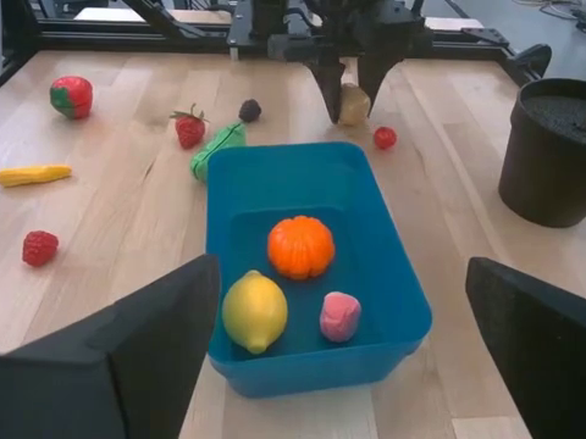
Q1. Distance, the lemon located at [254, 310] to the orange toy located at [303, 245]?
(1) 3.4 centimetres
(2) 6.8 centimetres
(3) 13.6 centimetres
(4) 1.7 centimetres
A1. 2

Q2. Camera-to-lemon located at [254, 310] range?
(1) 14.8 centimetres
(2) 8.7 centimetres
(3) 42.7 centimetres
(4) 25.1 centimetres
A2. 4

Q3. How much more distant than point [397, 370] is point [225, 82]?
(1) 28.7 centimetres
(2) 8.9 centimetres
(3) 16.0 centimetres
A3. 1

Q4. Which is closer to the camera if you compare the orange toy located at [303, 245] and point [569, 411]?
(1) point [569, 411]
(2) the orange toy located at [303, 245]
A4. 1

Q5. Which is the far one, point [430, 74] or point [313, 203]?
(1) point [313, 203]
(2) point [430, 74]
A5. 2

